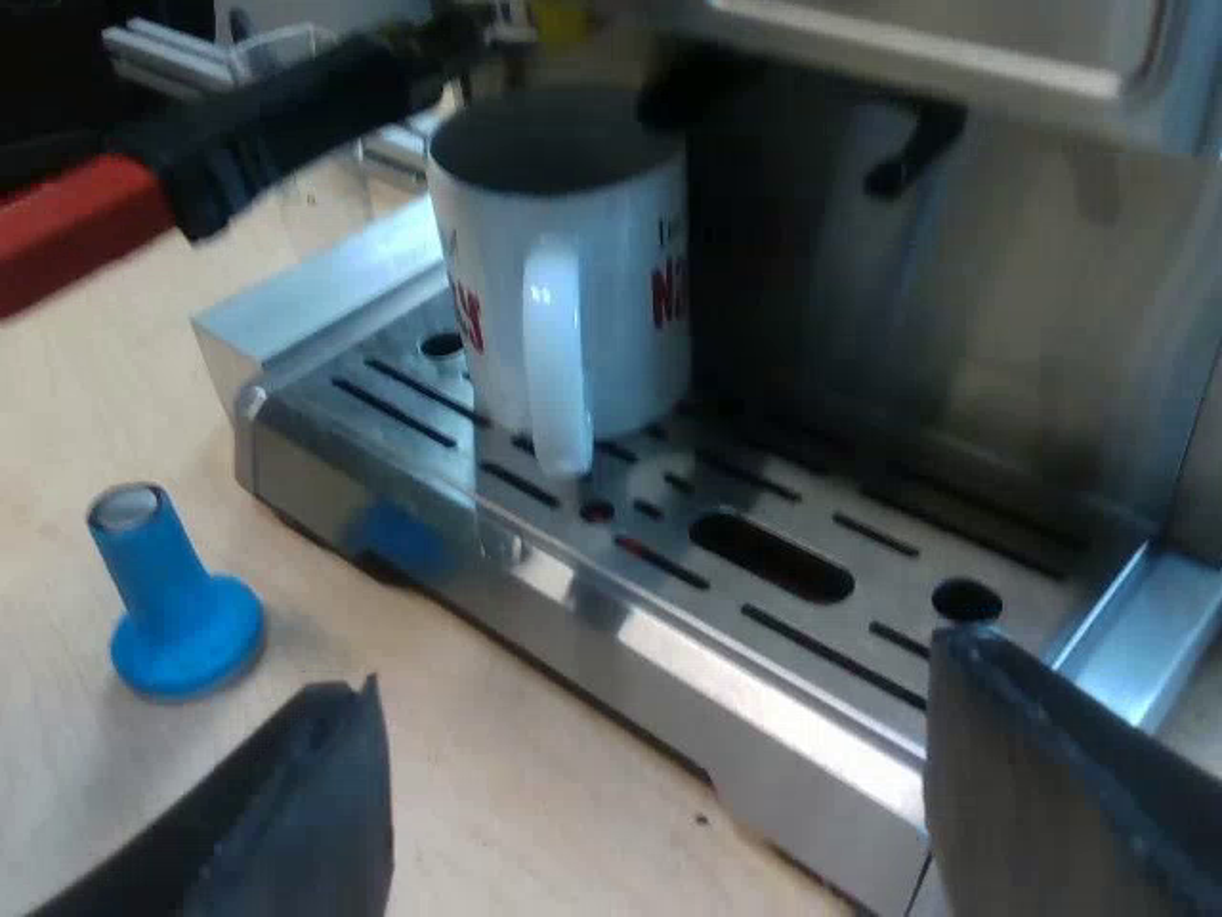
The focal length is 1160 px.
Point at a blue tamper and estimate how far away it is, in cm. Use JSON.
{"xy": [168, 593], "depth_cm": 38.1}
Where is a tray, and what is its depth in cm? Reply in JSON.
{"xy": [764, 574], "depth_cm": 35.8}
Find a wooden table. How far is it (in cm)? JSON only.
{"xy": [115, 765], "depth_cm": 37.8}
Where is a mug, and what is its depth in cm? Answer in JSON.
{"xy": [573, 266], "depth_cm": 33.2}
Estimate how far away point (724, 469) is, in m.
0.382
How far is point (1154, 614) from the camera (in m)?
0.327
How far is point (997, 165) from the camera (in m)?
0.313
